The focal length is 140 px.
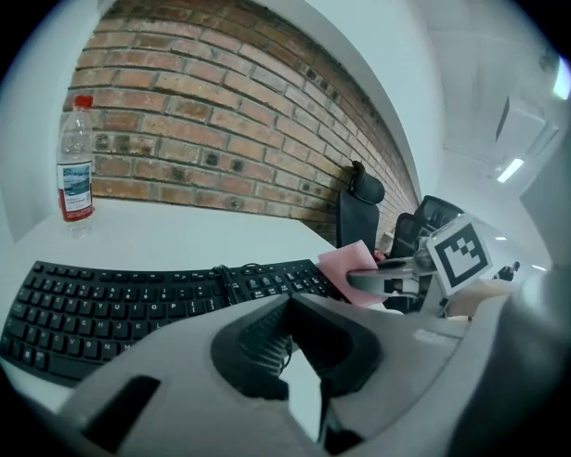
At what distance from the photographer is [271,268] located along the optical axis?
8.27 inches

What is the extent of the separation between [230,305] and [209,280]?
4.1 centimetres

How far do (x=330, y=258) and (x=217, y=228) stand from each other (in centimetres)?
26.3

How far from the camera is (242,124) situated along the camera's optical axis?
345 mm

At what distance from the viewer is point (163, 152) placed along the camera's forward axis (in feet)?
0.894

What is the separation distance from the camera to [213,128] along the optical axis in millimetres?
311

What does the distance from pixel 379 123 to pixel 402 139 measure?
0.204 m

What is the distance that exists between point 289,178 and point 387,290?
1.528 feet

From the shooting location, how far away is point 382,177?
0.886 metres

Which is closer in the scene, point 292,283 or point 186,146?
point 292,283

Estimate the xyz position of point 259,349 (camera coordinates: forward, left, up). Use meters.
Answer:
(0.063, 0.015, -0.068)

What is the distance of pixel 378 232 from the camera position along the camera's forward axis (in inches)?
52.67

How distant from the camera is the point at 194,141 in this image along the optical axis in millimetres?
302

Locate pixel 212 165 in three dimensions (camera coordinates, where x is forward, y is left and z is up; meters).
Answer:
(0.358, 0.212, 0.181)

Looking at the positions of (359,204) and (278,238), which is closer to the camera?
(278,238)

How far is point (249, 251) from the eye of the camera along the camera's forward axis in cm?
28.6

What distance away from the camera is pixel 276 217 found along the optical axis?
1.820 ft

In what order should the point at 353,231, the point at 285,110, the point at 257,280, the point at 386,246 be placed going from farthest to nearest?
1. the point at 386,246
2. the point at 353,231
3. the point at 285,110
4. the point at 257,280

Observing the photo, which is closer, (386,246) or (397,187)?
(397,187)

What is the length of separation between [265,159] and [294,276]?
0.382m

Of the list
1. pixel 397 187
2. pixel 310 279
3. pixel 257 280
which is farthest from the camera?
pixel 397 187

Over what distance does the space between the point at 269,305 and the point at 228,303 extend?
0.073m

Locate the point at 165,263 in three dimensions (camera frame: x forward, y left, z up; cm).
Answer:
(17.1, 18.1, -5.3)
